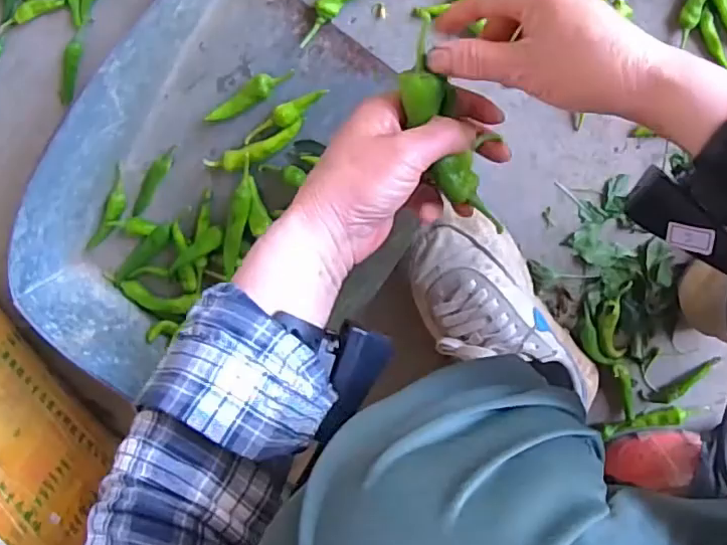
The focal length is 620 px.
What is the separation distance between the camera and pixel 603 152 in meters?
0.47

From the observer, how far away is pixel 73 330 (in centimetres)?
48.3

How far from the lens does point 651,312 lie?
0.52 meters

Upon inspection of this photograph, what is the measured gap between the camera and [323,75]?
0.47m

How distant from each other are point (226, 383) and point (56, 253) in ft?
1.10

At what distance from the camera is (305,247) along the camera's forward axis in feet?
1.05

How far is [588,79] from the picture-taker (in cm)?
26.5

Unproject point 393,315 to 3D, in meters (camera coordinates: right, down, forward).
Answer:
(0.025, 0.035, 0.514)

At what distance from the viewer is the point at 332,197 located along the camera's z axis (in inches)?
12.56

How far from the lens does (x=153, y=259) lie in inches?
21.46

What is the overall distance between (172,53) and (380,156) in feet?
0.83

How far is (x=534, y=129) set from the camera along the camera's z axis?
0.47 m

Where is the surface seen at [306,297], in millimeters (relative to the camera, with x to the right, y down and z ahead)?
(-30, 13, 321)

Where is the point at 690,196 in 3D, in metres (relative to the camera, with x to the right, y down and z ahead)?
(0.156, -0.039, 0.267)
